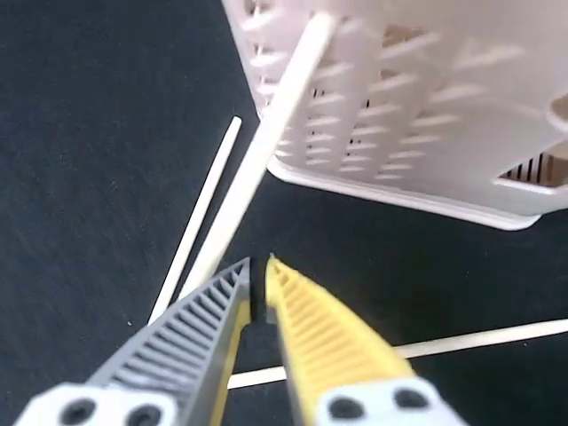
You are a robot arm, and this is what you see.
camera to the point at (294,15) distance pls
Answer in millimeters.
90

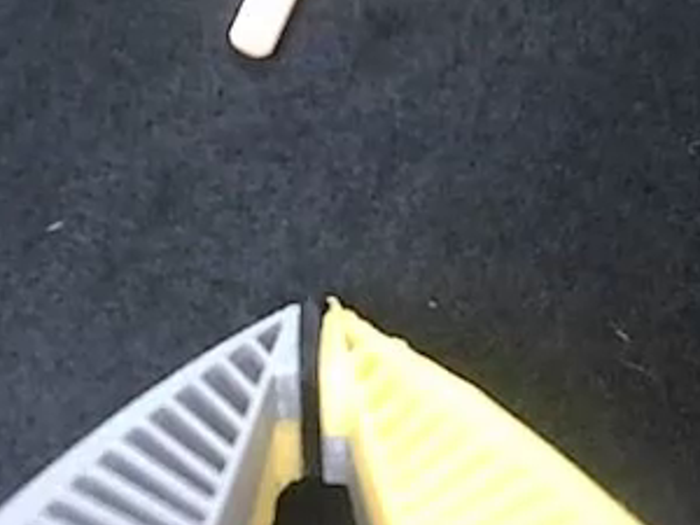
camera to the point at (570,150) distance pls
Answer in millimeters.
155

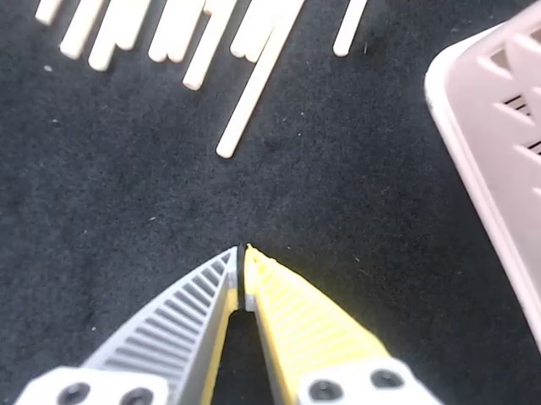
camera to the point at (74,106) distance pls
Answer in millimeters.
148

